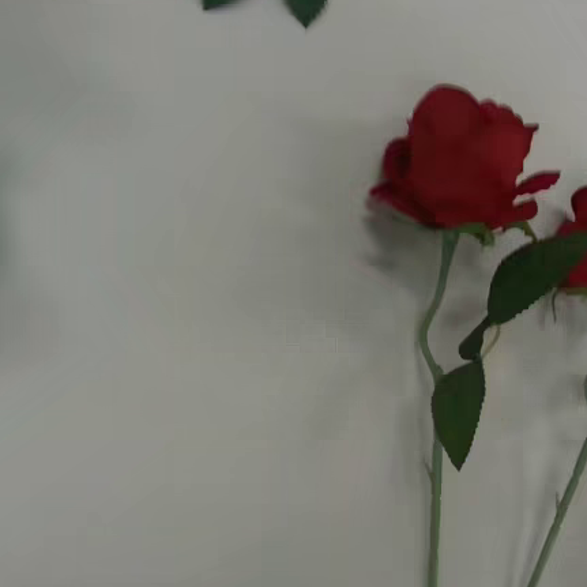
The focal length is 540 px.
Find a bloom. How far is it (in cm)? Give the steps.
Position in the image: (452, 157)
Edge pixels: (407, 135), (536, 204)
Size in pixels = √((536 − 407)² + (204 − 135)²) = 146 px
True size ≈ 7.4 cm
Depth = focal length × true size ÷ size in pixels = 540 × 7.4 ÷ 146 = 27.4 cm
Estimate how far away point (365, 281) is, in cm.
30.0
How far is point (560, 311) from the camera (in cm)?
36.6
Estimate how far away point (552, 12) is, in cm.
35.1
